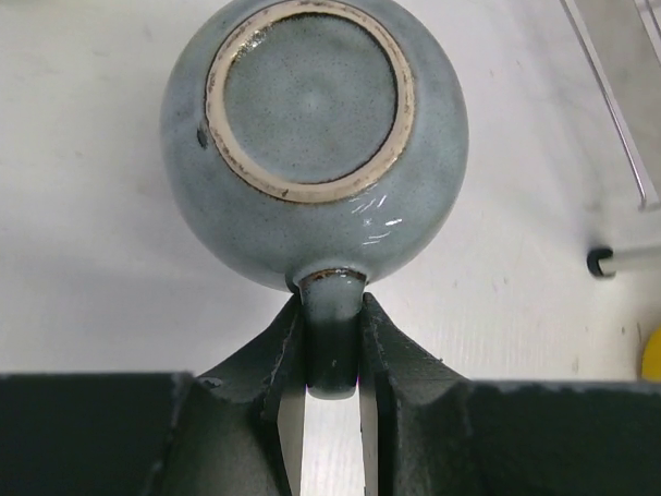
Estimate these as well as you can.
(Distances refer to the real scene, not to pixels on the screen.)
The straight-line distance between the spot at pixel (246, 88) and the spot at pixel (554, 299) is 265 mm.
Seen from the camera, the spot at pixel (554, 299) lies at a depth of 294 mm.
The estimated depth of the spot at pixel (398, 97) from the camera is 115 mm.
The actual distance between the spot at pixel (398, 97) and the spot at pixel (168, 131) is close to 66 mm.
